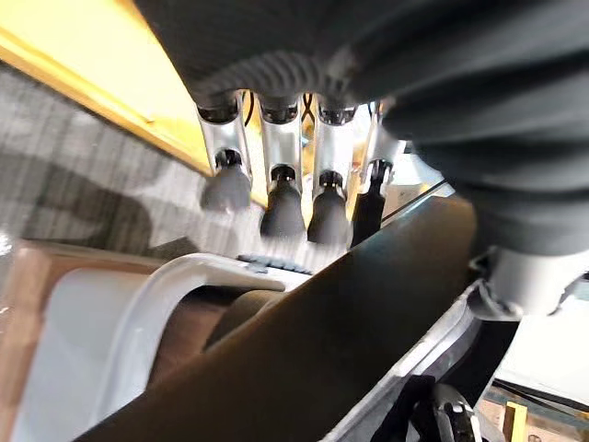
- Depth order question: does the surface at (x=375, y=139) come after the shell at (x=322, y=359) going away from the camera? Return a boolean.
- True
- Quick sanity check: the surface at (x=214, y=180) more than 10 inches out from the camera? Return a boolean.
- False
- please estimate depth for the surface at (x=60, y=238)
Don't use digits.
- Twenty inches
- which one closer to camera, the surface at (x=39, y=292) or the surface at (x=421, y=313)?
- The surface at (x=421, y=313)
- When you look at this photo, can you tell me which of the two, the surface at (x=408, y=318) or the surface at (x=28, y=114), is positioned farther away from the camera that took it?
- The surface at (x=28, y=114)
